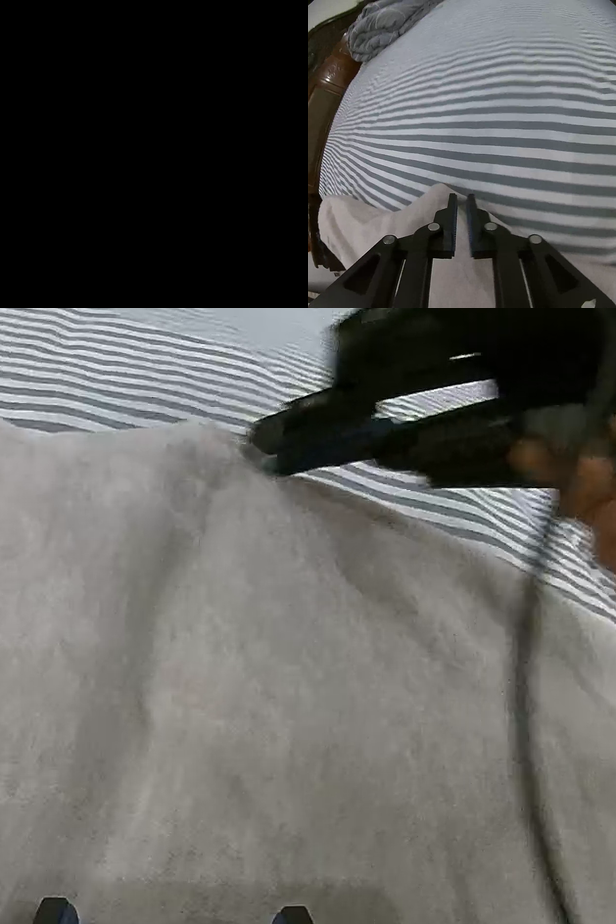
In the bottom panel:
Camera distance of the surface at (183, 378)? It's roughly 13in from the lens.
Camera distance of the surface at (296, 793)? It's roughly 6in from the lens.
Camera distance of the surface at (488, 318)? It's roughly 7in from the lens.
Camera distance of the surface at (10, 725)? It's roughly 5in from the lens.
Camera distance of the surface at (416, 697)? It's roughly 8in from the lens.
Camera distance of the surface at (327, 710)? It's roughly 7in from the lens.
